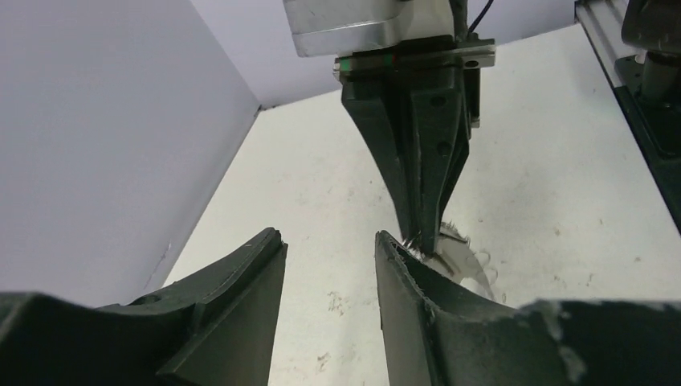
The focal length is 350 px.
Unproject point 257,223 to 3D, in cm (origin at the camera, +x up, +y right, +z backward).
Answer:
(-4.6, -14.1, -60.6)

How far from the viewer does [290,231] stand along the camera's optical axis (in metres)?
0.56

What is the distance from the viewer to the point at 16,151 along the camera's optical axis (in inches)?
18.74

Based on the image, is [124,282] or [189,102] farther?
[189,102]

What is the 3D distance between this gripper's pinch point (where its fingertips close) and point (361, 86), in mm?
78

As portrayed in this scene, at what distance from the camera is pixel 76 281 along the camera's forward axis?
53.1 cm

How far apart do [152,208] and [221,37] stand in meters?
0.45

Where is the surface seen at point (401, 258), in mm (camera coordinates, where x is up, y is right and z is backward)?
(-19, 19, -105)

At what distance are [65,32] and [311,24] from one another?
62.4 cm

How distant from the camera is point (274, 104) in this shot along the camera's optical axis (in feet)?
3.14

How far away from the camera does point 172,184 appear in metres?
0.70

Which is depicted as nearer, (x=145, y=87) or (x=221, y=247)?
(x=221, y=247)

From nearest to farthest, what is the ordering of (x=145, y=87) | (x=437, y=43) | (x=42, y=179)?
1. (x=437, y=43)
2. (x=42, y=179)
3. (x=145, y=87)

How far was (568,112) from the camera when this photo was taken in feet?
1.56

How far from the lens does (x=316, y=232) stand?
1.741 ft

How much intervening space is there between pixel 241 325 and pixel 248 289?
0.39 inches

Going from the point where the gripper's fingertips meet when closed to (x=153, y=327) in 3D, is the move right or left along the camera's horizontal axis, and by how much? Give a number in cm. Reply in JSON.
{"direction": "left", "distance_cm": 2.2}

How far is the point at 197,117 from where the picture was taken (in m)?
0.77

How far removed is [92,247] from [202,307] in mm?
616

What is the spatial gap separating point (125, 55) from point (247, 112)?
331 millimetres

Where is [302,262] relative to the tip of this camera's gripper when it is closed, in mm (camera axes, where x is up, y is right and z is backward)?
(-77, -47, -355)

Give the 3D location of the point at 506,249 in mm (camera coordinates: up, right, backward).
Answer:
(-59, 188, -387)

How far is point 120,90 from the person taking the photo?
2.018 ft

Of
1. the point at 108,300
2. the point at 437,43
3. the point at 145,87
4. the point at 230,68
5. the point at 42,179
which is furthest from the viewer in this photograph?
the point at 230,68

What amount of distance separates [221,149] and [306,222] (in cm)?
38.7

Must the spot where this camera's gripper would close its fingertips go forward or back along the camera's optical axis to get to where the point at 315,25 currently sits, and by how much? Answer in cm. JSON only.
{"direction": "back", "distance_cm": 2.5}

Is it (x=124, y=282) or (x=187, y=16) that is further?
(x=187, y=16)
